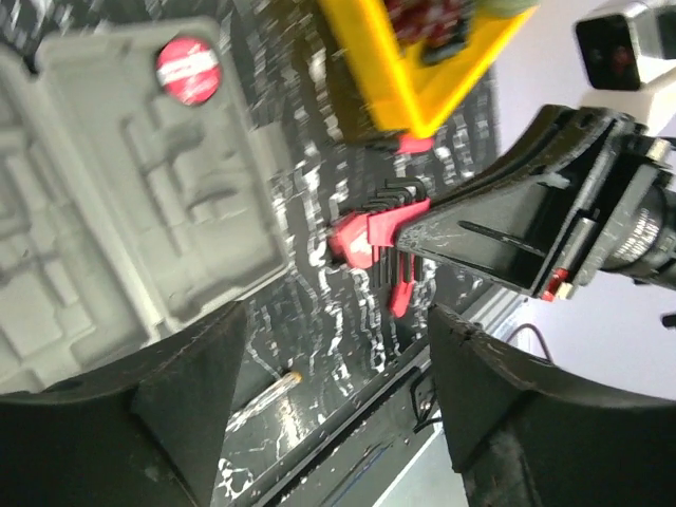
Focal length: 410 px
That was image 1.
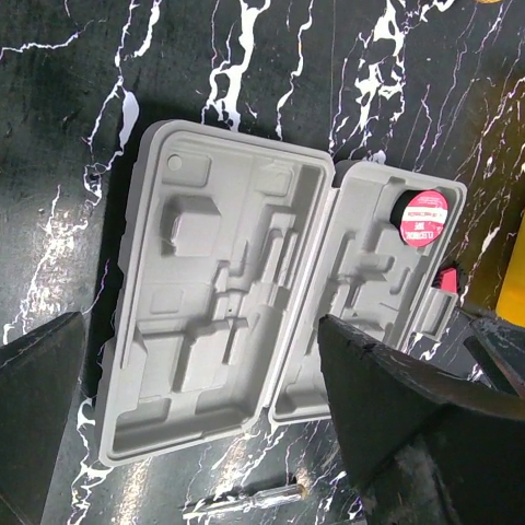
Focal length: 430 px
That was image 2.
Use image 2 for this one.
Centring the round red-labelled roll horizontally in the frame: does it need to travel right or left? left
